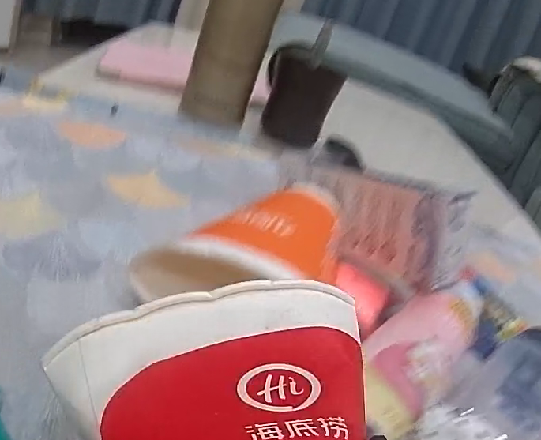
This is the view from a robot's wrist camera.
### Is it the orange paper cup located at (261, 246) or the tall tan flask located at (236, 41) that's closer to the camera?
The orange paper cup

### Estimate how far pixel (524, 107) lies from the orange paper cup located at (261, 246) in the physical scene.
132.3 centimeters

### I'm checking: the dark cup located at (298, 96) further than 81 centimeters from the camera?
Nope

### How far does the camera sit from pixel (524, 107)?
125.8 centimeters

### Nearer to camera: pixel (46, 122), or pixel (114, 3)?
Pixel (46, 122)

